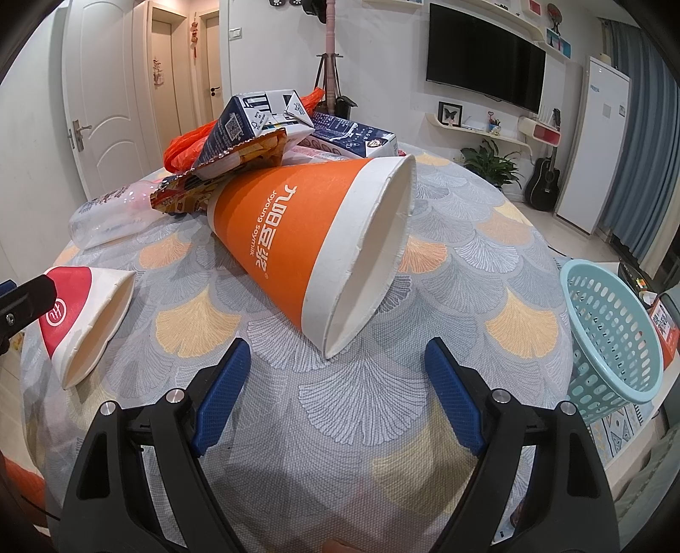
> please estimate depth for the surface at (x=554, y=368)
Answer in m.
approximately 0.101 m
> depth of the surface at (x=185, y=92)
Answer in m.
approximately 2.102 m
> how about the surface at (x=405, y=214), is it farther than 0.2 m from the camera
no
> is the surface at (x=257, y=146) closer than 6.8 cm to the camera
no
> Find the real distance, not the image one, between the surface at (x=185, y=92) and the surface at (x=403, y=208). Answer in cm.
approximately 345.7 cm
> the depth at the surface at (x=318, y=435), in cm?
approximately 9.0 cm
